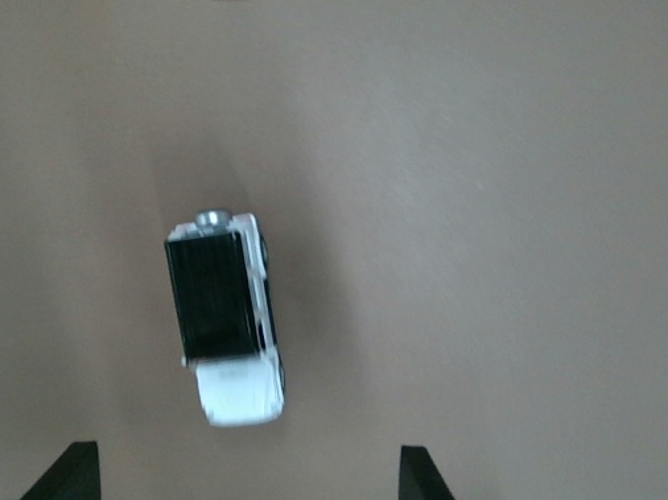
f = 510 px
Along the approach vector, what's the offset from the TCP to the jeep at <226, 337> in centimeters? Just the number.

9.1

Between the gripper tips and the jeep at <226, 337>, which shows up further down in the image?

the gripper tips

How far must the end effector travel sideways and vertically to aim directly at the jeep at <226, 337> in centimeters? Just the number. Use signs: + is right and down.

(-1.9, -1.8)

